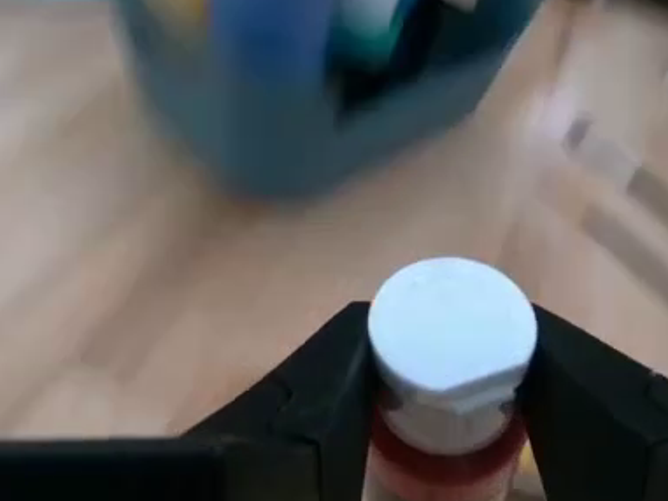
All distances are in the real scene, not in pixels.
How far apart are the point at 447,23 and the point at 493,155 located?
0.302ft

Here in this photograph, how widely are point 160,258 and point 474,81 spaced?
186mm

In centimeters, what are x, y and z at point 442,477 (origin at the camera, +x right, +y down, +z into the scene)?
(1.8, 3.8, 9.4)

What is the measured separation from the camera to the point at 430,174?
304 millimetres

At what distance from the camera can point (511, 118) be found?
0.354 m

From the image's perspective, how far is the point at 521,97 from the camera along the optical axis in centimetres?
37.3

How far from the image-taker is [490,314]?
9.0 cm

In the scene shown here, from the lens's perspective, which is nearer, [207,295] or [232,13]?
[232,13]

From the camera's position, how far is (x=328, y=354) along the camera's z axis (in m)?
0.083

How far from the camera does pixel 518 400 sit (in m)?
0.091

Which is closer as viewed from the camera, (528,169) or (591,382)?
(591,382)

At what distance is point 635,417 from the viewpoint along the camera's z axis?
60 mm

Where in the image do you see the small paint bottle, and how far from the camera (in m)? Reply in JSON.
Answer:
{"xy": [446, 373], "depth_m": 0.083}

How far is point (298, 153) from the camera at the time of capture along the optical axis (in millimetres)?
230

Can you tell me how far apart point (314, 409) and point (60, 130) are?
0.266 m

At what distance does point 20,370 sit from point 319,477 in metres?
0.176

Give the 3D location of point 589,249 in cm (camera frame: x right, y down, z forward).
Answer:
(13.3, 0.0, 28.2)

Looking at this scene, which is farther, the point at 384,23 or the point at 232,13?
the point at 384,23
